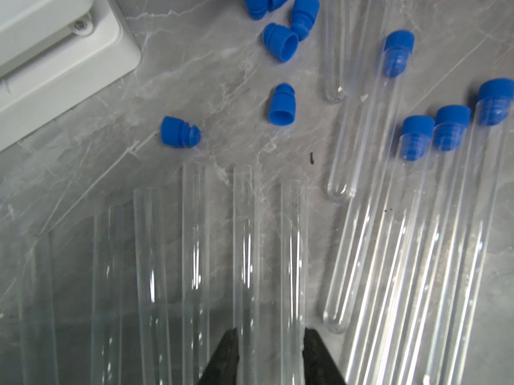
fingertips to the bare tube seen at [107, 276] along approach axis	2.2 in
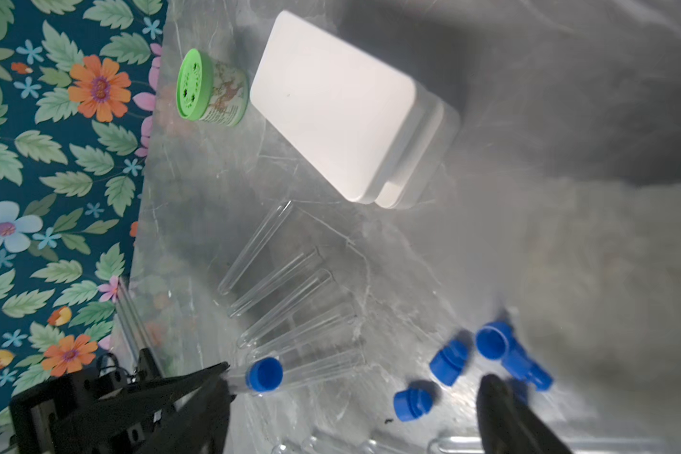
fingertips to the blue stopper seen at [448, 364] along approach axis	2.4 in
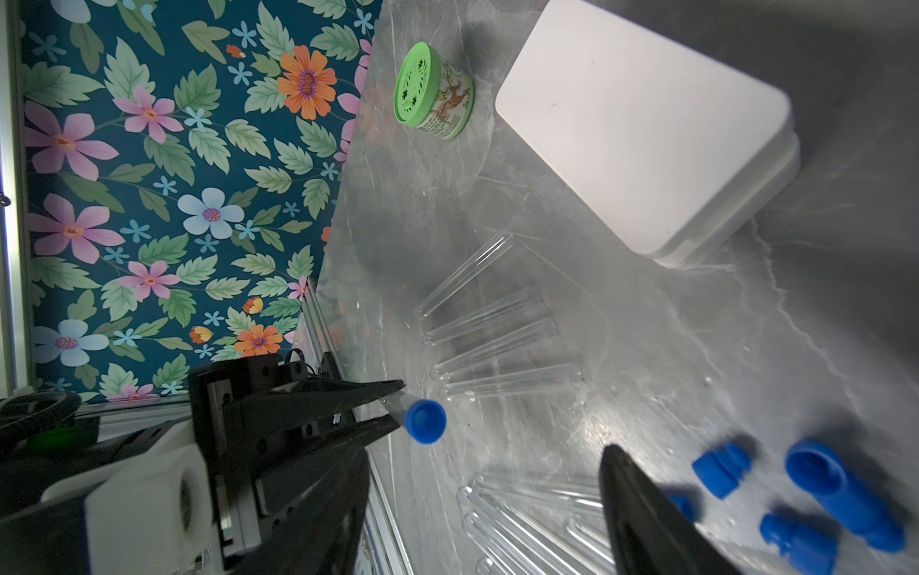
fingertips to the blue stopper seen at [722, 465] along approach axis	1.3 in
